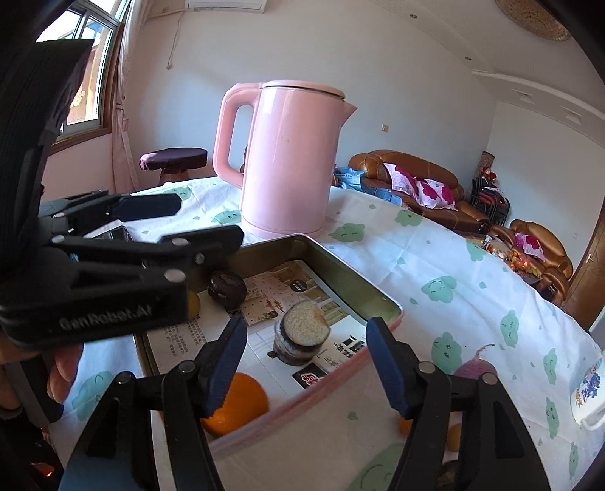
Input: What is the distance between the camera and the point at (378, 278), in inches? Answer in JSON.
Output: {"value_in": 11.8}
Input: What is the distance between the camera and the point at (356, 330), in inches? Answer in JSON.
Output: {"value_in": 8.5}
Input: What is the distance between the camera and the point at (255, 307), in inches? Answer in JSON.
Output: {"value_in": 8.7}
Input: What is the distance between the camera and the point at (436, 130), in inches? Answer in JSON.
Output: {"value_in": 102.4}
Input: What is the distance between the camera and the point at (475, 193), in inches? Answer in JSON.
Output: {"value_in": 122.2}
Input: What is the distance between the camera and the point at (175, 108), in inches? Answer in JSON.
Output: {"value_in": 64.0}
